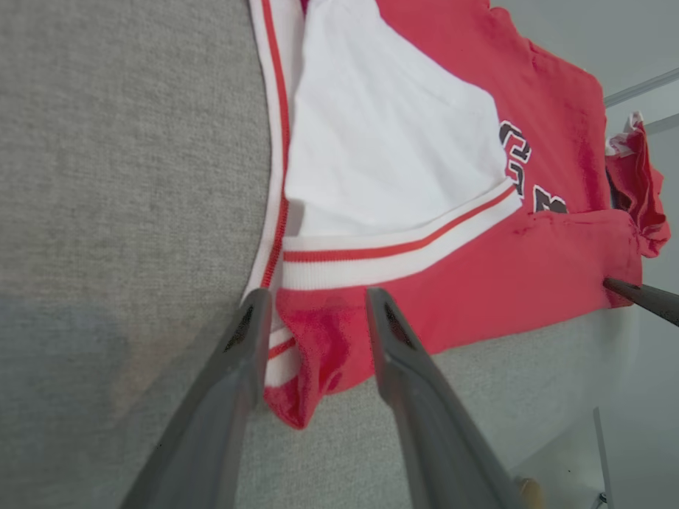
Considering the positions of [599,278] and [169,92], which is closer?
[169,92]

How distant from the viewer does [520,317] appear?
249mm

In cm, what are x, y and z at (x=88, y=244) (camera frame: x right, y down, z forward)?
(-6.7, -0.2, 9.5)

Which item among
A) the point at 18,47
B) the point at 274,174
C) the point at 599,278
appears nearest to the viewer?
the point at 18,47

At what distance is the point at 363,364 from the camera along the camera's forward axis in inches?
5.41

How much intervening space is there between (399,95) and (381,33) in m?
0.03

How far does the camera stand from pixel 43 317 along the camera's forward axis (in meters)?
0.09

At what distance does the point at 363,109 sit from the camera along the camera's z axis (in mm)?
161

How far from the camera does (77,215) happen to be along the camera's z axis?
9.4 cm

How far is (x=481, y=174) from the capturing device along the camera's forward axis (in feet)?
0.69

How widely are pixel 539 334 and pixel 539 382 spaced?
0.122 ft

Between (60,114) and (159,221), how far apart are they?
3.8 centimetres

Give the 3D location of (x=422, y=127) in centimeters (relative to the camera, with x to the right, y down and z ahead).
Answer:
(4.1, -6.3, 18.4)

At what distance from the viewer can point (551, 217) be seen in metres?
0.29

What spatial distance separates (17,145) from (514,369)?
27.8 cm

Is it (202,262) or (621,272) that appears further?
(621,272)

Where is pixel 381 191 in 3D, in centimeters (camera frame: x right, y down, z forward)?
(1.8, -2.8, 16.1)

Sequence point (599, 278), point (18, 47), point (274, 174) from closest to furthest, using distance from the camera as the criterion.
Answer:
1. point (18, 47)
2. point (274, 174)
3. point (599, 278)

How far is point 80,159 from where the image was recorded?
95 mm

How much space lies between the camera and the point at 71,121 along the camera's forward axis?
0.10m

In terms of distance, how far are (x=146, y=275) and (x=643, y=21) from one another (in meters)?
1.09

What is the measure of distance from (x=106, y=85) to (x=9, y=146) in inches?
1.22

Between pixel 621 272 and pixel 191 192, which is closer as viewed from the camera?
pixel 191 192
